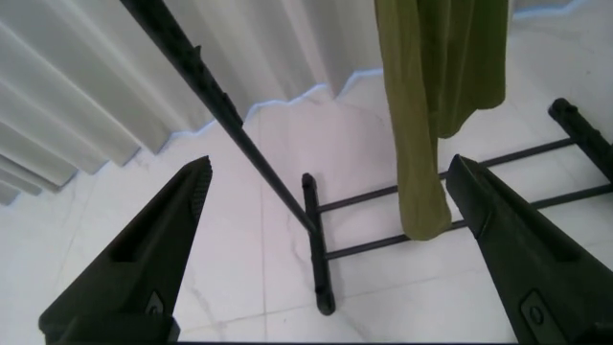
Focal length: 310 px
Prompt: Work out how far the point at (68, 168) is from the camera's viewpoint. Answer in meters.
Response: 1.40 m.

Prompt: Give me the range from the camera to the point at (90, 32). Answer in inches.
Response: 40 in.

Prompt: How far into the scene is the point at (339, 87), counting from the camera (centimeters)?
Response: 118 cm.

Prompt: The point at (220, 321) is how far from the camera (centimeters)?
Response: 83 cm.

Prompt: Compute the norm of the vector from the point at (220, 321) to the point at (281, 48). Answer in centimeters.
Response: 89 cm.

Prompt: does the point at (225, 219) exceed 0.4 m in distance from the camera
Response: Yes.

